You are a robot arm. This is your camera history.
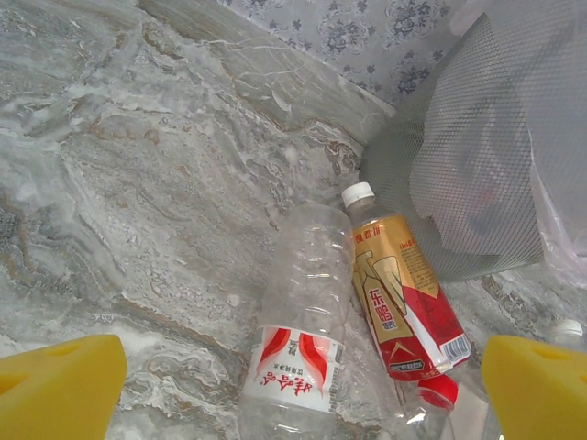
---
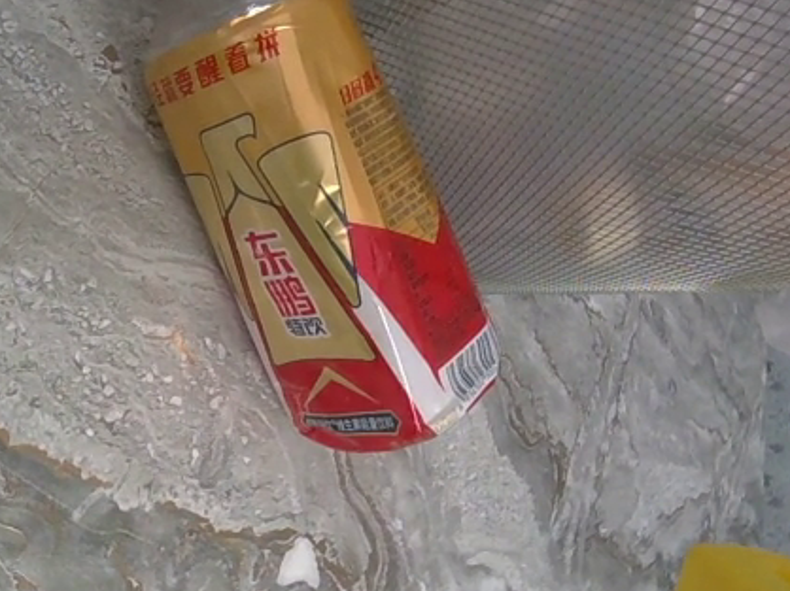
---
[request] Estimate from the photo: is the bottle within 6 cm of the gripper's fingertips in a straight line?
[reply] No.
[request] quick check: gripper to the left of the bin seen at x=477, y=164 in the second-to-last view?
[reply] Yes.
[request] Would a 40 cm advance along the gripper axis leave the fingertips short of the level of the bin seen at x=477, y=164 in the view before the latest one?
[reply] No.
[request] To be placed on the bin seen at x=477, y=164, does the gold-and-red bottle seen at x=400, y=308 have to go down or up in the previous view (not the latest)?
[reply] up
